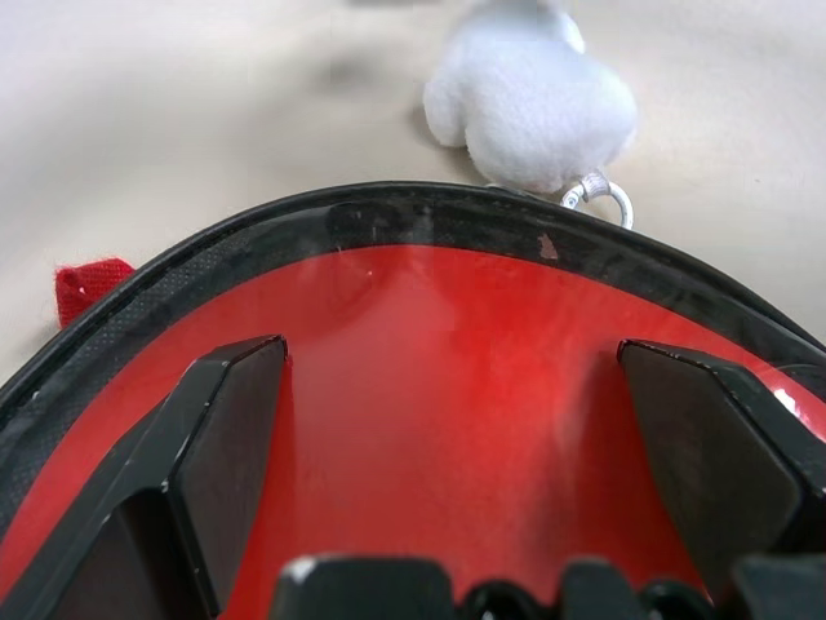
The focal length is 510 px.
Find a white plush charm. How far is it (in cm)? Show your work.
Location: (543, 115)
Edge pixels: (472, 157), (584, 44)
Span in the image = sqrt((584 - 472)**2 + (157 - 44)**2) = 159 px
True span ~ 4.6 cm
Depth = focal length * true span / span in the image = 510 * 4.6 / 159 = 14.8 cm
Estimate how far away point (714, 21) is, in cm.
20.8
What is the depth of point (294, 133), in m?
0.163
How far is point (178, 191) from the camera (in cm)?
14.8
